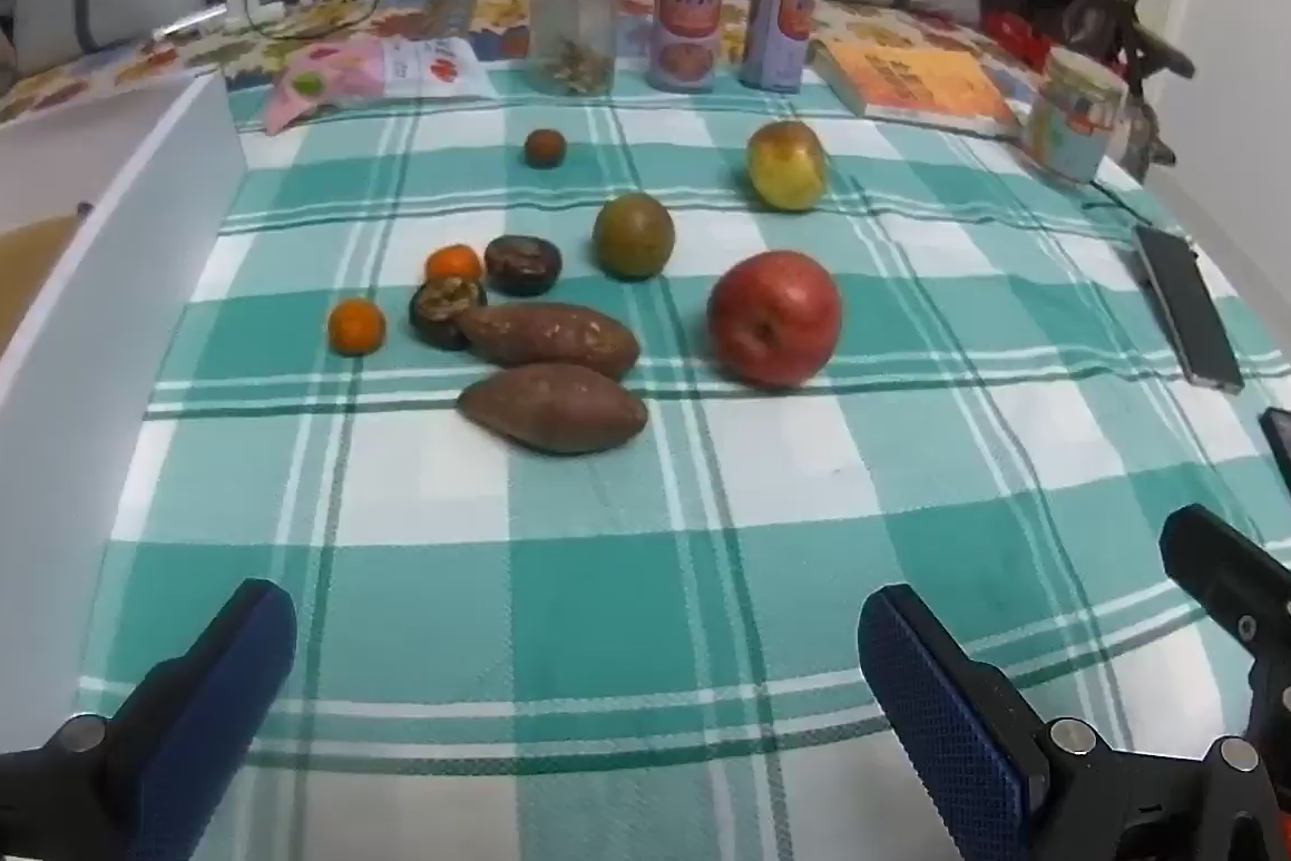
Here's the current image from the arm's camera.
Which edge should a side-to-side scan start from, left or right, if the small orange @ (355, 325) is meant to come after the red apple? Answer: right
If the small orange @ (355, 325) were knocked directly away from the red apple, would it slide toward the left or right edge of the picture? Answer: left
